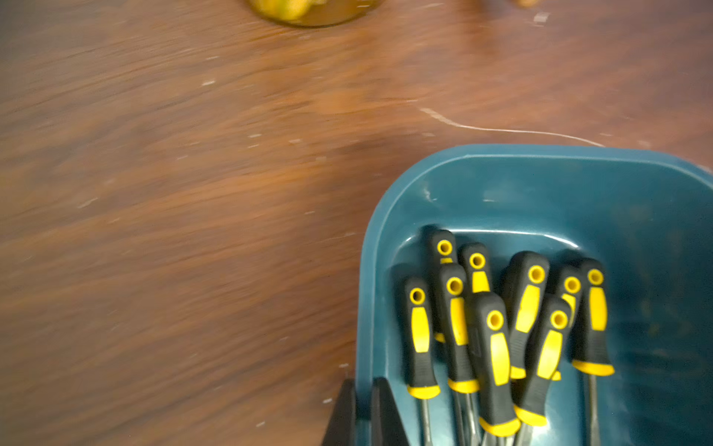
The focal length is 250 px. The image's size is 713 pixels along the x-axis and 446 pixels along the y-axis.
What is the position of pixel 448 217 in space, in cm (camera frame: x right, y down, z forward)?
(5.4, -1.3, 14.7)

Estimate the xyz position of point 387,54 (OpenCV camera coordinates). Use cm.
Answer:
(2.3, -13.1, 18.8)

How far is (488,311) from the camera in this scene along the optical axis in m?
0.118

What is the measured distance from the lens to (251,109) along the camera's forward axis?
0.177 metres

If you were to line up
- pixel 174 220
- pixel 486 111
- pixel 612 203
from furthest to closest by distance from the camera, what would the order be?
pixel 486 111 > pixel 174 220 > pixel 612 203

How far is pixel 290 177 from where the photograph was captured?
16.8cm

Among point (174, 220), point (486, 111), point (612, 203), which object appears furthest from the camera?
point (486, 111)

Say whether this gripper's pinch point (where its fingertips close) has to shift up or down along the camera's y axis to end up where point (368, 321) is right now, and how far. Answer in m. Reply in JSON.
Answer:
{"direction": "up", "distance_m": 0.025}

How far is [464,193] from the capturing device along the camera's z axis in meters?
0.128

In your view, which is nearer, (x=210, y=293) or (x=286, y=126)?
(x=210, y=293)

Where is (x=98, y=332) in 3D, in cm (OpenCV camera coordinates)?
(-15.3, 4.9, 14.7)

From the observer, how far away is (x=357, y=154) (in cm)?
17.2

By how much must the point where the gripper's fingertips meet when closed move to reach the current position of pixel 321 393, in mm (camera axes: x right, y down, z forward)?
(-20, 30, 48)

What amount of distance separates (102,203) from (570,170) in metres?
0.266

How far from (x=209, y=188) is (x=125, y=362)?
0.349 ft

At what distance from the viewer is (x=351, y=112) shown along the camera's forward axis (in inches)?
7.02

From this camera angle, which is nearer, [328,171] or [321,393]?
[321,393]

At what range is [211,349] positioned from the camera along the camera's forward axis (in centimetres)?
14.7

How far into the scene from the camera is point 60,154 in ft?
0.550

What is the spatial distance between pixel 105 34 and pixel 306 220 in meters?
0.203

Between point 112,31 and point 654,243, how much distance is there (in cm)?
37.0

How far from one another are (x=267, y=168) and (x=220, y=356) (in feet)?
0.369

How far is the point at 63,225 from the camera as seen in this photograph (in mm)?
158

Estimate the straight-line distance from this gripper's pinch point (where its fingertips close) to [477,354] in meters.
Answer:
0.064

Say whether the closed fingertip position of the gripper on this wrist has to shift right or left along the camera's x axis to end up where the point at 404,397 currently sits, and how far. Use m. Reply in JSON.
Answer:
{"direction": "right", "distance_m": 0.026}

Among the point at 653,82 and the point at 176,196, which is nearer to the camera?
the point at 176,196

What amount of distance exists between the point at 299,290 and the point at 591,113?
240mm
